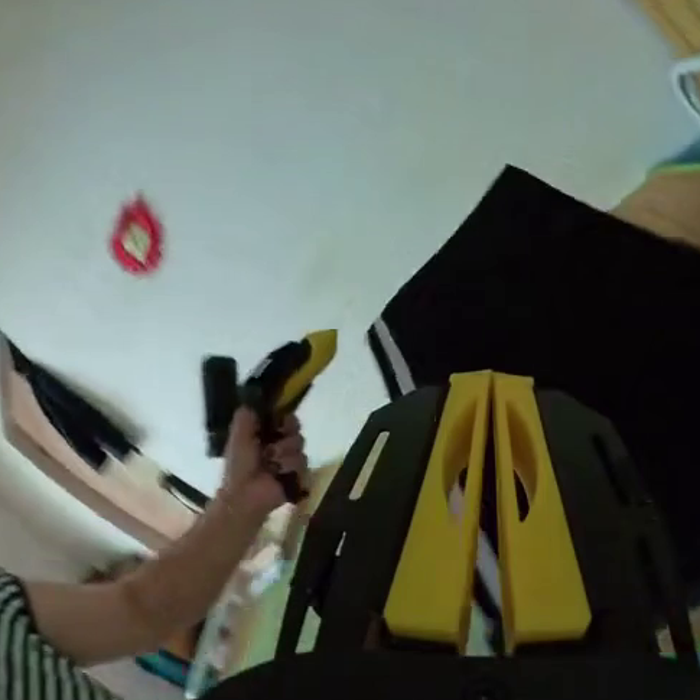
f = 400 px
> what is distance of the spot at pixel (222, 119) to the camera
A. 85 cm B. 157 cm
A
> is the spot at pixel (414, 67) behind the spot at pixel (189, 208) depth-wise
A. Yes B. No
B
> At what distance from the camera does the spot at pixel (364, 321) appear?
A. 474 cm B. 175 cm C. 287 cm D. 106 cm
D
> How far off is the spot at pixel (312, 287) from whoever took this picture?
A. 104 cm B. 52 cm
A
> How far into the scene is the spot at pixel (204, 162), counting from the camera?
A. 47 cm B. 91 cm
B
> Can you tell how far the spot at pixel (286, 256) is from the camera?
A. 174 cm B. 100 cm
B
